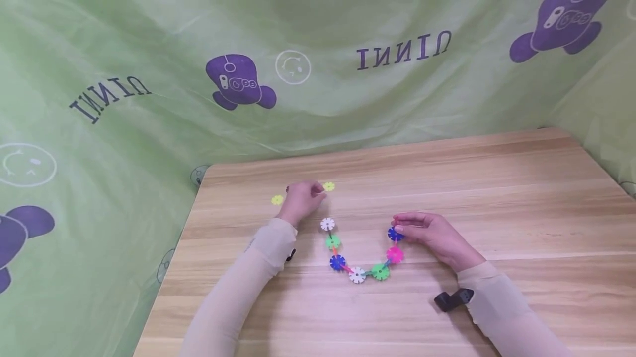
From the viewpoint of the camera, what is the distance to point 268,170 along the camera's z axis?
700 mm

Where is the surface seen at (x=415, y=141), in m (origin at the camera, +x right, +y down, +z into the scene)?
(0.274, -0.118, 0.655)

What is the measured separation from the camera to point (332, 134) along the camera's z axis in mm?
637

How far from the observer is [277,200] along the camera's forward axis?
2.055ft

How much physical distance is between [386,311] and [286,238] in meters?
0.23

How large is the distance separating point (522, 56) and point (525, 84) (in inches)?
3.32

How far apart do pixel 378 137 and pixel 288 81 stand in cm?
29.6

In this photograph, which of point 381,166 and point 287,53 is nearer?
point 287,53

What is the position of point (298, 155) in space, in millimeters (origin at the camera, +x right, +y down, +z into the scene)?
(-63, -79, 707)

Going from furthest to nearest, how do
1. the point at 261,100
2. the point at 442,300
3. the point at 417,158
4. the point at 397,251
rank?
the point at 417,158 > the point at 261,100 > the point at 397,251 > the point at 442,300

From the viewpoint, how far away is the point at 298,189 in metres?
0.47

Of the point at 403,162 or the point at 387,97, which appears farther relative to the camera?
the point at 403,162

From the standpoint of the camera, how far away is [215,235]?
58.9 centimetres

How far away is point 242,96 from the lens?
1.657 ft

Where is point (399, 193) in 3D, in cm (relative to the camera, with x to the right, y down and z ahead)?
(19.9, 4.1, 56.5)

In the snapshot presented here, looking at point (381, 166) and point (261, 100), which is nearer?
point (261, 100)

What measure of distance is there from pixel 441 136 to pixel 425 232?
1.204 feet

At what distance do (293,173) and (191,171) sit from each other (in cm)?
32.9

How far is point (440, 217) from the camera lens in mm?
425

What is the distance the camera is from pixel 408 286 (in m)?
0.44

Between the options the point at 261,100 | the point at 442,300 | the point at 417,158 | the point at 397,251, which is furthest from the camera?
the point at 417,158

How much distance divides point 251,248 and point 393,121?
1.575 ft

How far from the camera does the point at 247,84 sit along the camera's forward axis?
1.576 ft
